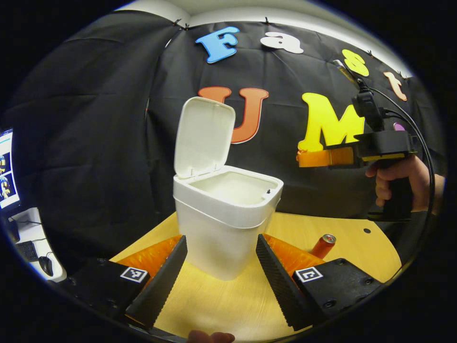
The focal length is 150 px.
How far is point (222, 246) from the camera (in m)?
0.25
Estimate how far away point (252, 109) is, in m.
0.58
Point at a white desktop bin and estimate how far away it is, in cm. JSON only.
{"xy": [219, 238], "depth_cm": 24.6}
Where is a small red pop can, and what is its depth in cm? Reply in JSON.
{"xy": [324, 244], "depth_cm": 33.5}
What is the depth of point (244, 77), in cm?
55.0
